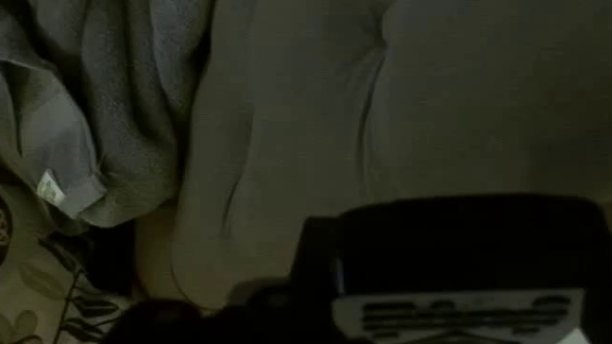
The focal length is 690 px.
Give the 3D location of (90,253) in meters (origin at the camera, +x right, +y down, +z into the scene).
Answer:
(-0.200, 0.076, 0.648)

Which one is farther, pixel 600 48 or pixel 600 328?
pixel 600 48

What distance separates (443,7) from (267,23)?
17.1 cm

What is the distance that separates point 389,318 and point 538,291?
0.102ft

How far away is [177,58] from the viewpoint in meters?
0.52

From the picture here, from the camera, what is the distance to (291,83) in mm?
387

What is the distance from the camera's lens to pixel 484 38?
24.8cm

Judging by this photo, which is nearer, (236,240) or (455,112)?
(455,112)

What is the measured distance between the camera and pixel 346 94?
336mm

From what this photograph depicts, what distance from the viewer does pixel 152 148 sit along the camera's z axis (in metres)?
0.53

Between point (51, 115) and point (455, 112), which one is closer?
point (455, 112)

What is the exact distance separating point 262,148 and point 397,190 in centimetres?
13.3

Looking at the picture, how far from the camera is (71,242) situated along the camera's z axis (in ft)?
2.10

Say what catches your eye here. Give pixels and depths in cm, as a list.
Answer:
- remote control (471, 244): 14.2 cm
- grey blanket (66, 8): 53.4 cm

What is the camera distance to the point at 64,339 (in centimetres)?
60.8

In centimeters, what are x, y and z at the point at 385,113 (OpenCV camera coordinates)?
(3.5, -2.5, 30.2)

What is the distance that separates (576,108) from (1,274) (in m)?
0.51

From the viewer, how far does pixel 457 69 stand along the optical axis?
0.856 feet
